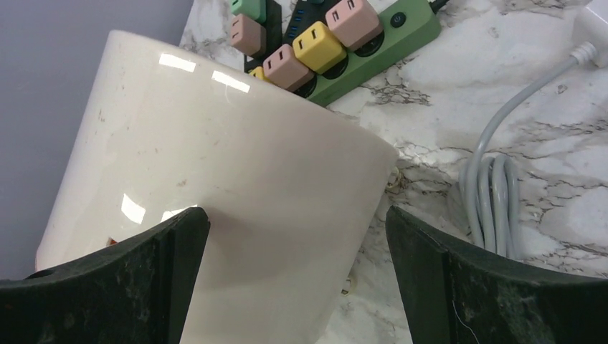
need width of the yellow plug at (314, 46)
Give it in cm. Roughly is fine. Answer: 4 centimetres
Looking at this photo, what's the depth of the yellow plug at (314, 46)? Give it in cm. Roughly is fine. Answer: 32 centimetres
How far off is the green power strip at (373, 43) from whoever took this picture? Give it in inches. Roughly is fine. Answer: 13 inches
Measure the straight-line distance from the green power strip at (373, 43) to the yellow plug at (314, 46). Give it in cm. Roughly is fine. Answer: 6 centimetres
